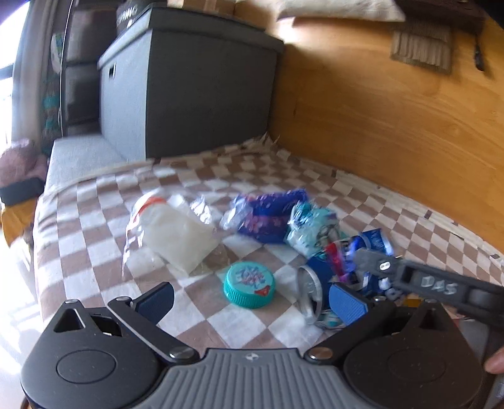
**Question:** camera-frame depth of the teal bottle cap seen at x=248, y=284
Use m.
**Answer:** About 0.211m.

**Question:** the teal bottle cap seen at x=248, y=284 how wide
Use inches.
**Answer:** I'd estimate 1.9in.

